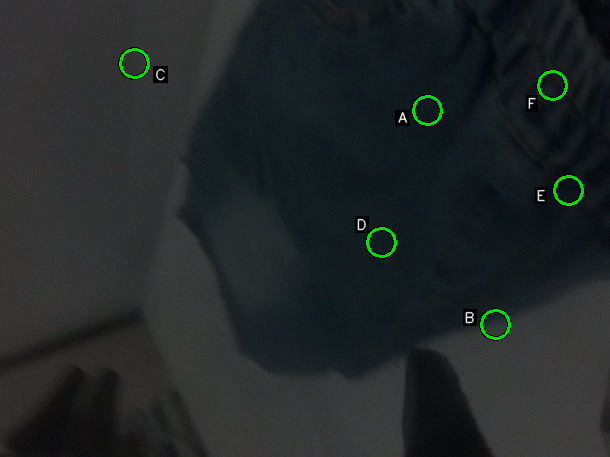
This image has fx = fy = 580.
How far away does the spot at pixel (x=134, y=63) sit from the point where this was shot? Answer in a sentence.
The picture puts the spot at pixel (x=134, y=63) at a depth of 52.1 cm.
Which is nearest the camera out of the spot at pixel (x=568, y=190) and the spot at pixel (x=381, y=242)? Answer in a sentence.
In the comparison between the spot at pixel (x=568, y=190) and the spot at pixel (x=381, y=242), the closer to the camera is the spot at pixel (x=568, y=190).
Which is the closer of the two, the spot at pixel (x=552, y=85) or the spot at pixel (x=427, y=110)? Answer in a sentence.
Of the spot at pixel (x=552, y=85) and the spot at pixel (x=427, y=110), the camera is closer to the spot at pixel (x=552, y=85).
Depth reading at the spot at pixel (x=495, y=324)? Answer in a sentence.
The spot at pixel (x=495, y=324) is at a depth of 29.4 cm.
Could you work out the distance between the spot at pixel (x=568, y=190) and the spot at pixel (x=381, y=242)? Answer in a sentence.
Between the spot at pixel (x=568, y=190) and the spot at pixel (x=381, y=242), the distance is 14.2 cm.
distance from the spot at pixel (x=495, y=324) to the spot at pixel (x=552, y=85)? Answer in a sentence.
Taking depth into account, the spot at pixel (x=495, y=324) and the spot at pixel (x=552, y=85) are 14.6 cm apart.
